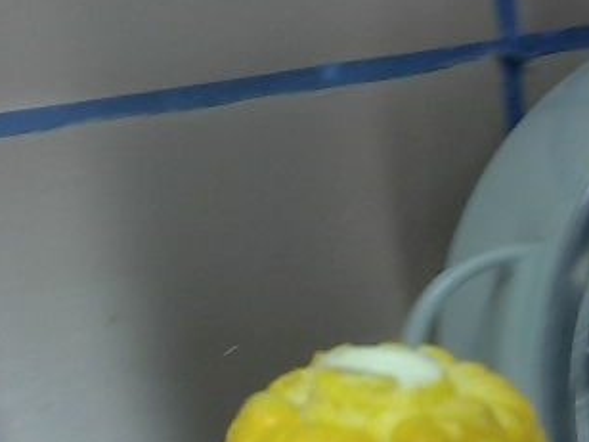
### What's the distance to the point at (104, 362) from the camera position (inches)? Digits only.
14.5

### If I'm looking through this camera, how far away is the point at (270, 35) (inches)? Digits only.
14.7

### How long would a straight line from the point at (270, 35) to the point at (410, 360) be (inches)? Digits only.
9.7

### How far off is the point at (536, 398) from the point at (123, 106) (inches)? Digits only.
8.2

